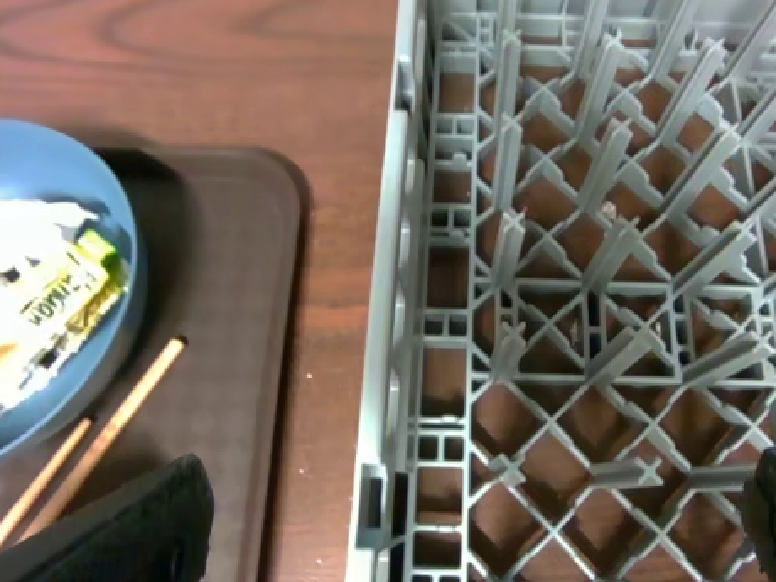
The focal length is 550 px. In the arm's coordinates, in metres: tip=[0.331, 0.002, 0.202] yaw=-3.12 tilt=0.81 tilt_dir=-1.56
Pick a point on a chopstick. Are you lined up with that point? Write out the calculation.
Chopstick: at (98, 442)
Going straight down, the gripper lands at: (465, 514)
Offset right in the picture ≈ -0.198 m
Offset up in the picture ≈ 0.033 m
Picture right, in the arm's axes = (cos(yaw), sin(yaw)) = (cos(-3.12), sin(-3.12)) = (-1.000, -0.022)
Picture up, in the arm's axes = (-sin(yaw), cos(yaw)) = (0.022, -1.000)
Move = offset right × picture right + offset up × picture up = -0.198 × (-1.000, -0.022) + 0.033 × (0.022, -1.000) = (0.199, -0.029) m
New position = tip + move = (0.331, 0.002) + (0.199, -0.029) = (0.530, -0.027) m
Distance to move = √(0.199² + (-0.029)²) = 0.201 m
Lined up (within 0.02 m)? 0.201 ≥ 0.02, so no
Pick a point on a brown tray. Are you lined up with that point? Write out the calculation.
Brown tray: at (238, 338)
Going straight down, the gripper lands at: (465, 514)
Offset right in the picture ≈ -0.132 m
Offset up in the picture ≈ 0.094 m
Picture right, in the arm's axes = (cos(yaw), sin(yaw)) = (cos(-3.12), sin(-3.12)) = (-1.000, -0.022)
Picture up, in the arm's axes = (-sin(yaw), cos(yaw)) = (0.022, -1.000)
Move = offset right × picture right + offset up × picture up = -0.132 × (-1.000, -0.022) + 0.094 × (0.022, -1.000) = (0.134, -0.091) m
New position = tip + move = (0.331, 0.002) + (0.134, -0.091) = (0.465, -0.089) m
Distance to move = √(0.134² + (-0.091)²) = 0.162 m
Lined up (within 0.02 m)? 0.162 ≥ 0.02, so no
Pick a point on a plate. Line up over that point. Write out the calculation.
Plate: at (117, 216)
Going straight down, the gripper lands at: (465, 514)
Offset right in the picture ≈ -0.196 m
Offset up in the picture ≈ 0.151 m
Picture right, in the arm's axes = (cos(yaw), sin(yaw)) = (cos(-3.12), sin(-3.12)) = (-1.000, -0.022)
Picture up, in the arm's axes = (-sin(yaw), cos(yaw)) = (0.022, -1.000)
Move = offset right × picture right + offset up × picture up = -0.196 × (-1.000, -0.022) + 0.151 × (0.022, -1.000) = (0.199, -0.147) m
New position = tip + move = (0.331, 0.002) + (0.199, -0.147) = (0.530, -0.145) m
Distance to move = √(0.199² + (-0.147)²) = 0.247 m
Already lined up (within 0.02 m)? 0.247 ≥ 0.02, so no
